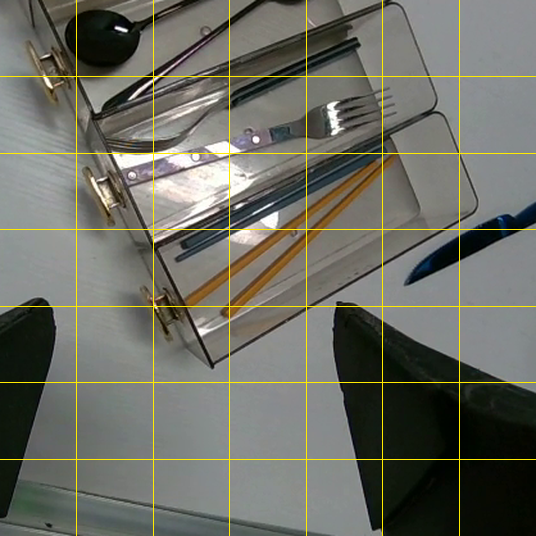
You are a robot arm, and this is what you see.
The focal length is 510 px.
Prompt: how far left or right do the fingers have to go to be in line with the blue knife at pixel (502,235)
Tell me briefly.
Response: Looks like 0.258 m to the right.

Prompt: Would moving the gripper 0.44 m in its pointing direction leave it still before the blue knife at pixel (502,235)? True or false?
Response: False.

